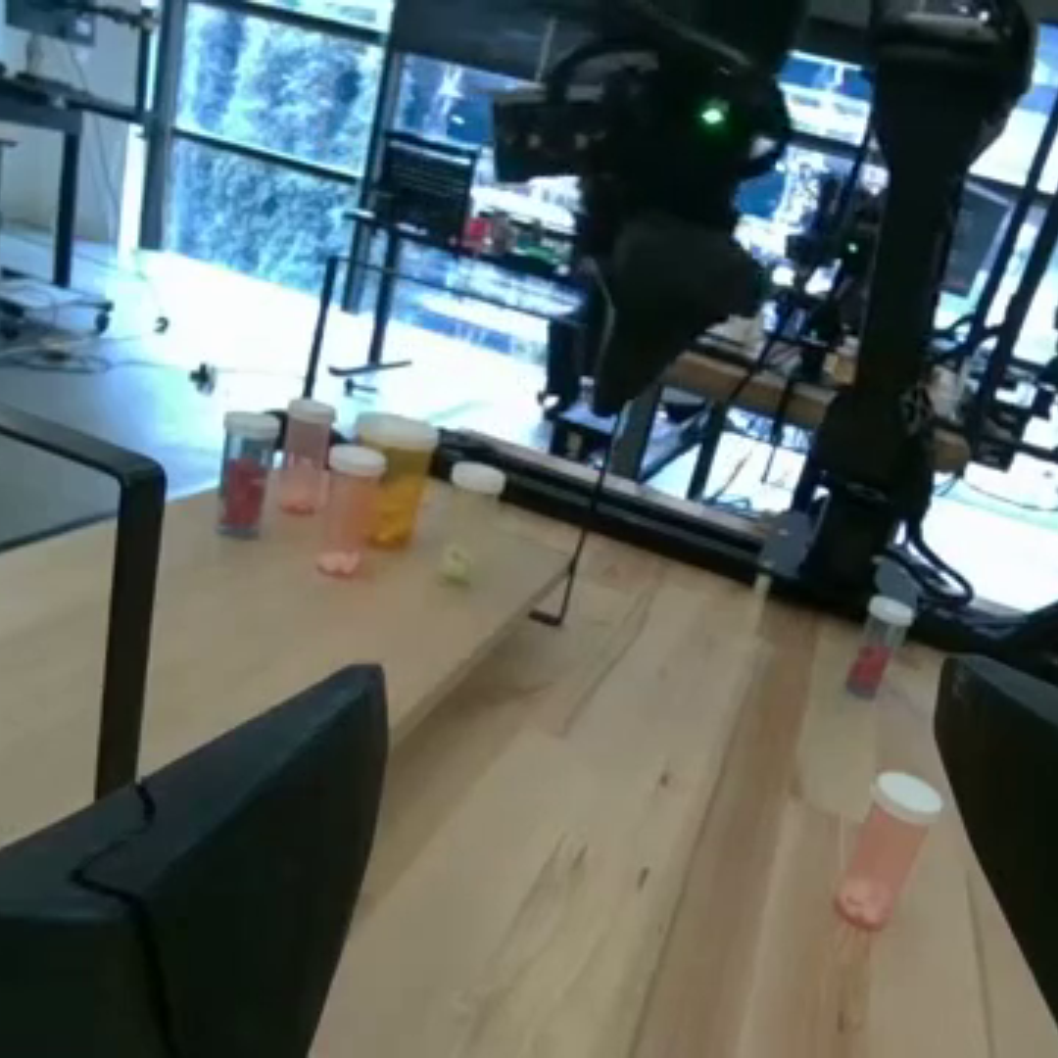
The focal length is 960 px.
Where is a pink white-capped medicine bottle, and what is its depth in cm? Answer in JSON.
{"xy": [360, 465], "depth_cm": 48.5}
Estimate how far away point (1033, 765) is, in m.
0.087
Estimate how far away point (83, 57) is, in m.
3.567
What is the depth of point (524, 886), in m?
0.365
